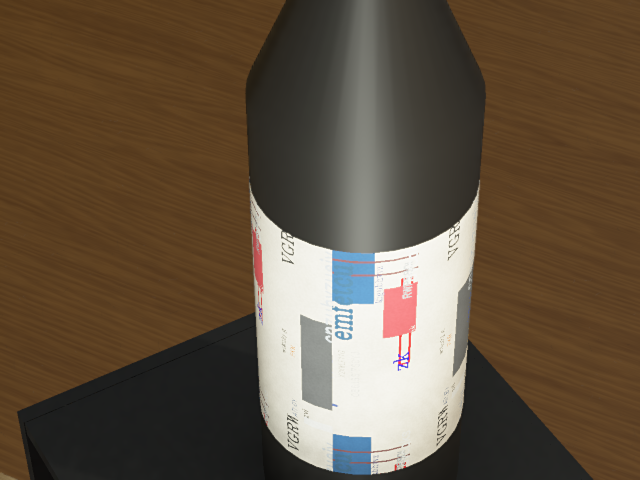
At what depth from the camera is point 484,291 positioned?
2308 mm

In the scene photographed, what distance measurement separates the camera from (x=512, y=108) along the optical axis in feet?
8.497

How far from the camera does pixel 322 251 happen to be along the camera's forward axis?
542 millimetres

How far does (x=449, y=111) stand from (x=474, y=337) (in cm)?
174.4

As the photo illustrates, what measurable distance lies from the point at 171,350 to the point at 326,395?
0.460 feet

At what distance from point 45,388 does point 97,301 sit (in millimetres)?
164

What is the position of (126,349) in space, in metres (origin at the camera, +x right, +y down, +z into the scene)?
(-0.252, 0.143, 2.236)

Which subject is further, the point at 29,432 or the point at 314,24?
the point at 29,432

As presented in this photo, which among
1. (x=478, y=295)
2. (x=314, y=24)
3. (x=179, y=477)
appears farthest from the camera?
(x=478, y=295)

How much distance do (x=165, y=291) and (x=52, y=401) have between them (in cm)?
162.3

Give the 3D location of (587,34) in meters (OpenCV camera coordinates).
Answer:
(0.425, -0.327, 2.723)

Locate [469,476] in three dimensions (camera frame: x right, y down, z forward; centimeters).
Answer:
(5.8, 9.2, 66.4)

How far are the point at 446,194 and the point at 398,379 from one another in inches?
3.11

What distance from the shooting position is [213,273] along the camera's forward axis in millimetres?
2337

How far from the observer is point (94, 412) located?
689mm

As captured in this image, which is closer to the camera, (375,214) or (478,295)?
(375,214)

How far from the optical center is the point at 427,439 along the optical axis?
0.613 metres

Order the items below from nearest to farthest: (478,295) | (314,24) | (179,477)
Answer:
(314,24) < (179,477) < (478,295)

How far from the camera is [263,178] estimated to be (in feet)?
1.776

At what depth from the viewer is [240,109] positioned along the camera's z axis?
2593 mm

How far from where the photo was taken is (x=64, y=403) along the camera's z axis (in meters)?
0.692

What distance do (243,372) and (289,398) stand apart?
0.344 feet
